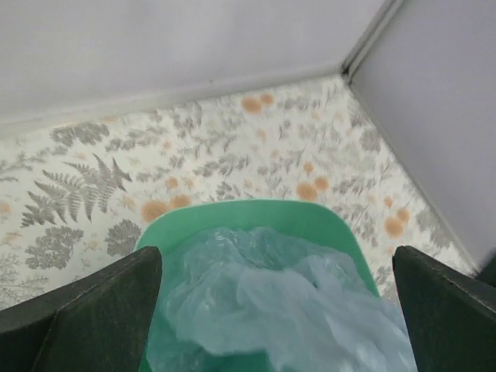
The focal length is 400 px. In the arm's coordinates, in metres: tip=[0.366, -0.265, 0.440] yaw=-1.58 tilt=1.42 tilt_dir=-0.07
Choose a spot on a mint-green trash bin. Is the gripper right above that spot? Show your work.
Mint-green trash bin: pixel (301, 219)
Where the gripper would land: (193, 338)
Offset right in the image ≈ 0.092 m
Offset up in the image ≈ 0.120 m
Image right, in the arm's axes = (cos(yaw), sin(yaw)) = (cos(-1.58), sin(-1.58)) = (-0.009, -1.000)
Image up, in the arm's axes = (-sin(yaw), cos(yaw)) = (1.000, -0.009)
Move = offset right × image right + offset up × image up = 0.092 × (-0.009, -1.000) + 0.120 × (1.000, -0.009) = (0.119, -0.093) m
New position = tip + move = (0.366, -0.265) + (0.119, -0.093) = (0.485, -0.358) m
Length of the move = √(0.119² + (-0.093)²) = 0.151 m
Lined up (within 0.02 m)? 0.151 ≥ 0.02, so no
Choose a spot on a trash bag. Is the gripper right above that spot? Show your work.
Trash bag: pixel (274, 329)
Where the gripper would land: (193, 338)
Offset right in the image ≈ 0.043 m
Offset up in the image ≈ -0.001 m
Image right, in the arm's axes = (cos(yaw), sin(yaw)) = (cos(-1.58), sin(-1.58)) = (-0.009, -1.000)
Image up, in the arm's axes = (-sin(yaw), cos(yaw)) = (1.000, -0.009)
Move = offset right × image right + offset up × image up = 0.043 × (-0.009, -1.000) + (-0.001) × (1.000, -0.009) = (-0.001, -0.043) m
New position = tip + move = (0.366, -0.265) + (-0.001, -0.043) = (0.365, -0.308) m
Length of the move = √((-0.001)² + (-0.043)²) = 0.043 m
Lined up (within 0.02 m)? 0.043 ≥ 0.02, so no
